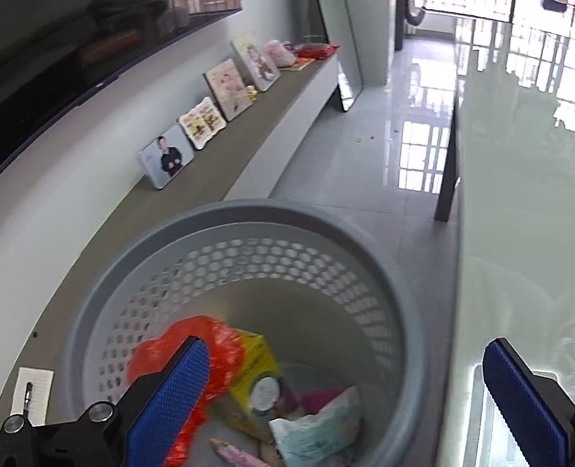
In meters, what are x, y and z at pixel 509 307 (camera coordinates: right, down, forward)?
(0.127, 0.044, 0.171)

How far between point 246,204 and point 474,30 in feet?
2.398

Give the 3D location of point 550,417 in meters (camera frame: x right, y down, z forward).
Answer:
(0.059, 0.044, 0.056)

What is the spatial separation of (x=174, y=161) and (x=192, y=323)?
0.748 meters

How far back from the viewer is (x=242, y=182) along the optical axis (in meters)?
0.967

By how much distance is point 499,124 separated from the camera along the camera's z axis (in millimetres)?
315

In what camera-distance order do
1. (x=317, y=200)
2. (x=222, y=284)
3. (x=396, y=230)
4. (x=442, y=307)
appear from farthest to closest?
(x=317, y=200), (x=396, y=230), (x=442, y=307), (x=222, y=284)

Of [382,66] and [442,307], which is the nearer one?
[442,307]

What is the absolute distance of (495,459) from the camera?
11.6cm

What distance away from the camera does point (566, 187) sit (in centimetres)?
23.4

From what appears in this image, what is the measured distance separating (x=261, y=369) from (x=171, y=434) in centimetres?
27.8

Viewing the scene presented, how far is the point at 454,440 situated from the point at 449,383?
0.031m

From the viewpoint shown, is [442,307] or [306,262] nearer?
[306,262]

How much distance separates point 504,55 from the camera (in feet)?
1.630

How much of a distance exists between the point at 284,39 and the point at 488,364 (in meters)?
1.945

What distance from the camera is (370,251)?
0.791ft

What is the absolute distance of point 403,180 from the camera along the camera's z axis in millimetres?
1450

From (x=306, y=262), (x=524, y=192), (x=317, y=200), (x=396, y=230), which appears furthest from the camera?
(x=317, y=200)

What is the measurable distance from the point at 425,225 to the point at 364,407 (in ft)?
3.341

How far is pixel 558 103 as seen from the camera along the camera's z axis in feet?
1.152

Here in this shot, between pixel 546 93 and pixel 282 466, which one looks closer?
pixel 282 466

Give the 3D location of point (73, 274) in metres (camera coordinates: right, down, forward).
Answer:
(-0.532, 0.094, 0.744)

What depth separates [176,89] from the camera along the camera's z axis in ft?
3.422
